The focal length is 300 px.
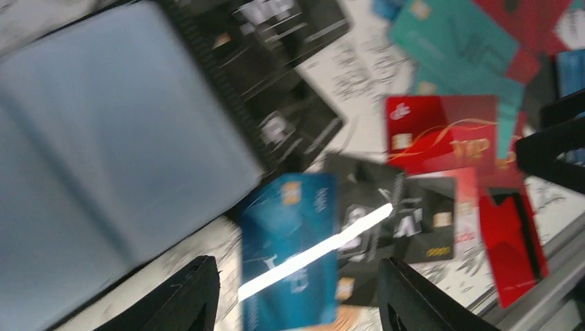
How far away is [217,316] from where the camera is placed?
0.497 ft

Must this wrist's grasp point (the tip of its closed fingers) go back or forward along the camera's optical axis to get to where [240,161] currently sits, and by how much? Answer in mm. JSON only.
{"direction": "forward", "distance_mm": 46}

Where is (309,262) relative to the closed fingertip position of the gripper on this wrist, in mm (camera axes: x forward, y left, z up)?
(69, -7, -19)

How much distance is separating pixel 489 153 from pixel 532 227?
0.07 m

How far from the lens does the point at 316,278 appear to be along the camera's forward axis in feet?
0.54

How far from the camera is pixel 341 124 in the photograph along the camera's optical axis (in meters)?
0.17

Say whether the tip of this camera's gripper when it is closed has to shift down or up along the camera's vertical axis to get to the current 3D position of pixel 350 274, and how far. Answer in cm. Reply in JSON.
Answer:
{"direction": "down", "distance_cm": 2.9}

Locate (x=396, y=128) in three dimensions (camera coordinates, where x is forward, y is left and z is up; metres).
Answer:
(0.180, -0.062, 0.022)

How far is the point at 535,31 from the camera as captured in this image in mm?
215

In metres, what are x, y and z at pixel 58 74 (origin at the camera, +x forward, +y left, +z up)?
(0.117, 0.093, 0.036)

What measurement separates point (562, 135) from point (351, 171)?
0.304 ft

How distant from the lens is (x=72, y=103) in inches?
4.68

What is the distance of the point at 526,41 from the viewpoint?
0.21 m

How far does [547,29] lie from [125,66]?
282 millimetres

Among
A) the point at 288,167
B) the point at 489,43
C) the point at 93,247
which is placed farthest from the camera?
the point at 489,43

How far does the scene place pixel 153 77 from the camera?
0.13 m

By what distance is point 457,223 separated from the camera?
196 millimetres

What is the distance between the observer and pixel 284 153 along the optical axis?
16.0cm

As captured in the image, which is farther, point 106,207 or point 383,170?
point 383,170

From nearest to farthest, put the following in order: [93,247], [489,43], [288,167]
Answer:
[93,247]
[288,167]
[489,43]

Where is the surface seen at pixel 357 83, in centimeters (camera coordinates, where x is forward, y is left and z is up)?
(17.3, -3.7, 4.7)

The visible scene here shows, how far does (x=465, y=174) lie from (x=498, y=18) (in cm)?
10.9

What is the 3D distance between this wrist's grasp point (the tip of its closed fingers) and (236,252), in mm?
67

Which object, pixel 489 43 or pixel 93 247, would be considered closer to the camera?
pixel 93 247

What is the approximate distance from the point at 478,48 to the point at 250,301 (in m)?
0.21

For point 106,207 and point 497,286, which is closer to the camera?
point 106,207

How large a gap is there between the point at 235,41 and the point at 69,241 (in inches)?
4.57
